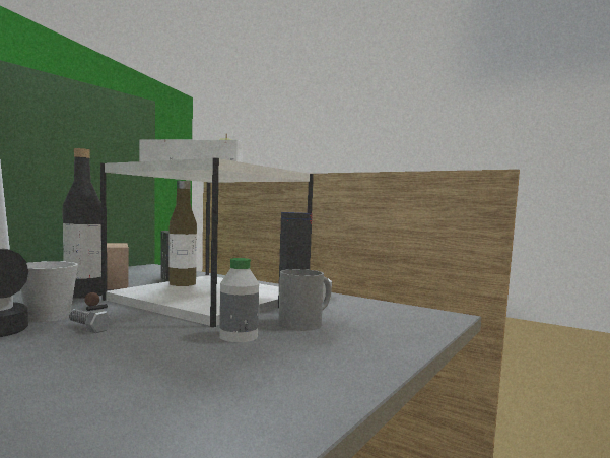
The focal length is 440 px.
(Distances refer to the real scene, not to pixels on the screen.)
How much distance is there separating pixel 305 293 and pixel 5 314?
0.438 metres

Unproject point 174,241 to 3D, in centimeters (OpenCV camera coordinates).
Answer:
(-28.6, 2.7, 93.7)

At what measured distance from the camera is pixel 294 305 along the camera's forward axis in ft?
2.282

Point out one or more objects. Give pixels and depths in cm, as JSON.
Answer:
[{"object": "cup", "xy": [49, 290], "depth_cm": 67.1}, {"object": "mug", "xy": [301, 299], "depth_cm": 69.4}, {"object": "bottle", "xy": [83, 227], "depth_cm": 85.4}]

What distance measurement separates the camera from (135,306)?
2.629ft

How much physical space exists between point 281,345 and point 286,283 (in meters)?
0.117

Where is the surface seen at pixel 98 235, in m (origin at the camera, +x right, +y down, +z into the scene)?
(-0.426, 0.012, 0.880)

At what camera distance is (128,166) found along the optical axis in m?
0.799

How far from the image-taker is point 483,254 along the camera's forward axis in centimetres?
106.8

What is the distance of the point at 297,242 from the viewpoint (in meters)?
0.807

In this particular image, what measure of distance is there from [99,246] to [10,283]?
282 mm

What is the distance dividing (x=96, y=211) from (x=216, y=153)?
0.943 feet

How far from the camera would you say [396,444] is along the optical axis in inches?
46.93

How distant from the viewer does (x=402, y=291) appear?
46.36 inches

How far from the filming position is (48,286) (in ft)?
2.196
